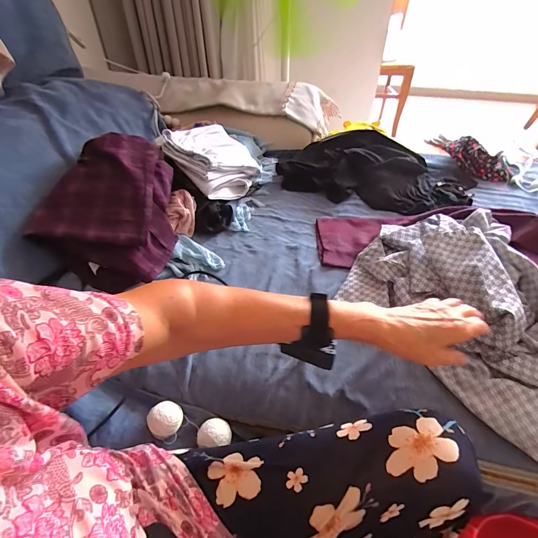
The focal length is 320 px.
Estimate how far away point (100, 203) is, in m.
0.52
